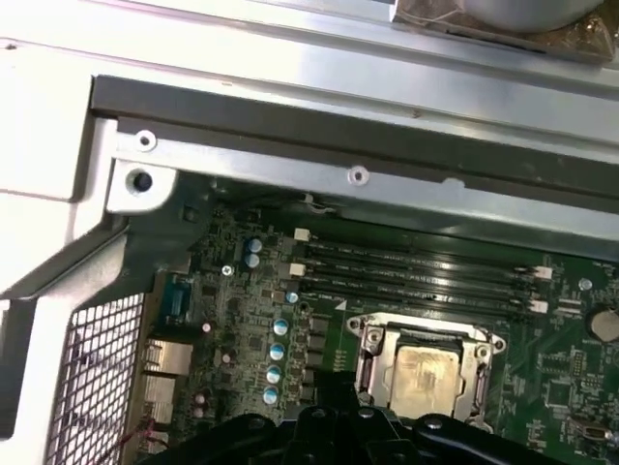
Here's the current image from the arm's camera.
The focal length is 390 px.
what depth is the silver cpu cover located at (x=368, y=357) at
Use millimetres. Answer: 234
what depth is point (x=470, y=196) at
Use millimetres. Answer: 91
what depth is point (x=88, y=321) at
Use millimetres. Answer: 143
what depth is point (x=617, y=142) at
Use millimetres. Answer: 274
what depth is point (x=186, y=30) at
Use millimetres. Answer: 261
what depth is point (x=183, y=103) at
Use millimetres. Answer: 88
